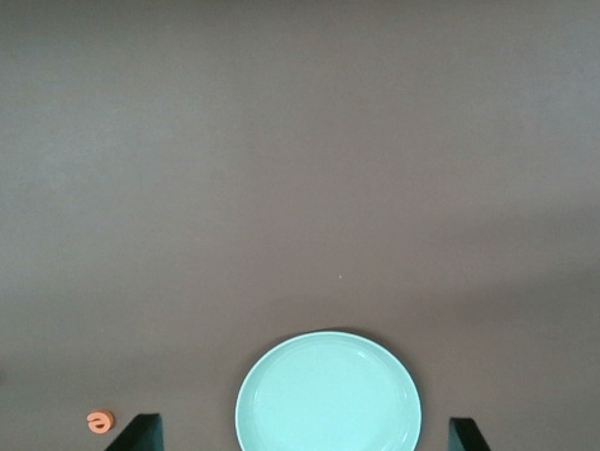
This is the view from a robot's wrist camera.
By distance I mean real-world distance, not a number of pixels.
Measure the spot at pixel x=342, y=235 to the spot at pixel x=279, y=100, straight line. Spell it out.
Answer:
fifteen centimetres
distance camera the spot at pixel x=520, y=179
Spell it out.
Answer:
forty-nine centimetres
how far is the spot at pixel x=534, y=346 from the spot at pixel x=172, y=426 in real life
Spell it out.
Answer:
forty-one centimetres
